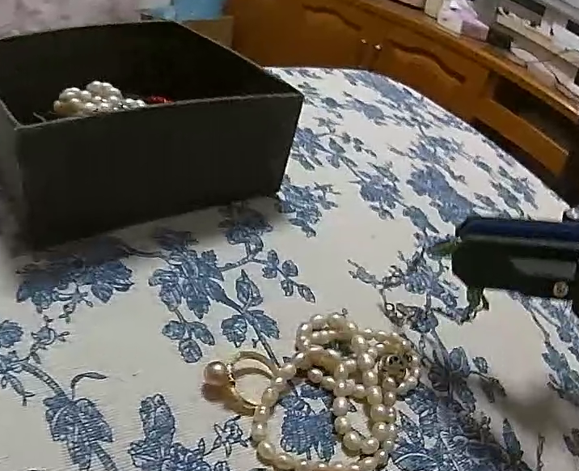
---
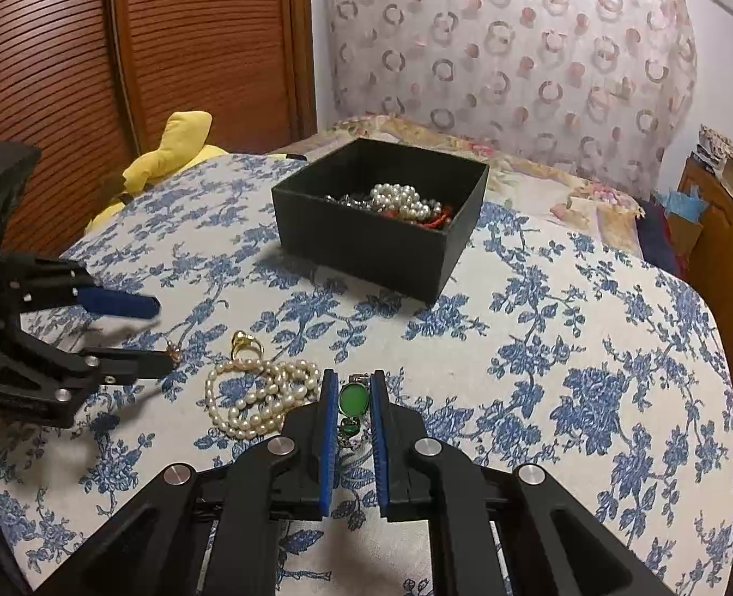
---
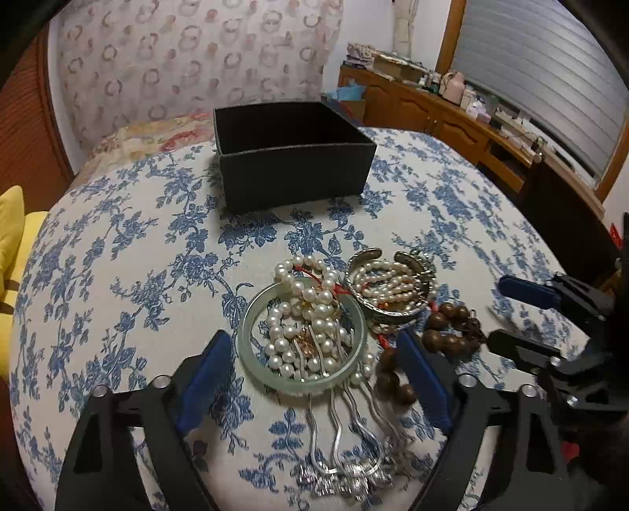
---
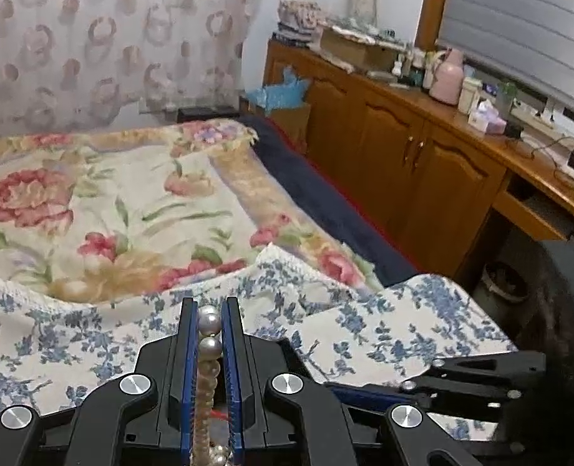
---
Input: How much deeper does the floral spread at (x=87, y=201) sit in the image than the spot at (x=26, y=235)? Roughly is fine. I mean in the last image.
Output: The depth of the floral spread at (x=87, y=201) exceeds that of the spot at (x=26, y=235) by 16 cm.
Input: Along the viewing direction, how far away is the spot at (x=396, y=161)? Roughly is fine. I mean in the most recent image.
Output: Looking through the camera, the spot at (x=396, y=161) is about 155 cm away.
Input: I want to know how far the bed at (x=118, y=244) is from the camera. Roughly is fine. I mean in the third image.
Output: The depth at the bed at (x=118, y=244) is 16 cm.
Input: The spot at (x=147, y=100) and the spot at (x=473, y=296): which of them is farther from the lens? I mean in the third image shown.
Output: Measured from the camera, the farther of the spot at (x=147, y=100) and the spot at (x=473, y=296) is the spot at (x=147, y=100).
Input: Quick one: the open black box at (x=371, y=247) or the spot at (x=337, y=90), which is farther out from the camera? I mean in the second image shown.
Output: Of the spot at (x=337, y=90) and the open black box at (x=371, y=247), the more distant from the viewpoint is the spot at (x=337, y=90).
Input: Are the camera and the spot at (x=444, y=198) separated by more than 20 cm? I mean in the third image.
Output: Yep.
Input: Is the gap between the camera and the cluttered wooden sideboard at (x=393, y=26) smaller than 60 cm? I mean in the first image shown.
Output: Nope.
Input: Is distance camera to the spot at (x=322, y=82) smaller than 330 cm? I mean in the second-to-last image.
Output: Yep.
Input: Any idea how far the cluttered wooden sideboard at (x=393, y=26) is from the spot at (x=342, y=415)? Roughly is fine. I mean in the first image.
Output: The distance of the cluttered wooden sideboard at (x=393, y=26) from the spot at (x=342, y=415) is about 151 cm.
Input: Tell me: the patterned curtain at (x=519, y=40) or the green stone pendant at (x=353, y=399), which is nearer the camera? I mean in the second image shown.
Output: The nearer to the camera, of the patterned curtain at (x=519, y=40) and the green stone pendant at (x=353, y=399), is the green stone pendant.
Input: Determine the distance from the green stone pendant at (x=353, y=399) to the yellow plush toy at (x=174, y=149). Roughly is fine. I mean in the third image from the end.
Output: The vector from the green stone pendant at (x=353, y=399) to the yellow plush toy at (x=174, y=149) has a length of 69 cm.
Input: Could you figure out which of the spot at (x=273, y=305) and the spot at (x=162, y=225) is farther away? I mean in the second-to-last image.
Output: Ranking the spot at (x=273, y=305) and the spot at (x=162, y=225) by depth, the farther comes out as the spot at (x=162, y=225).
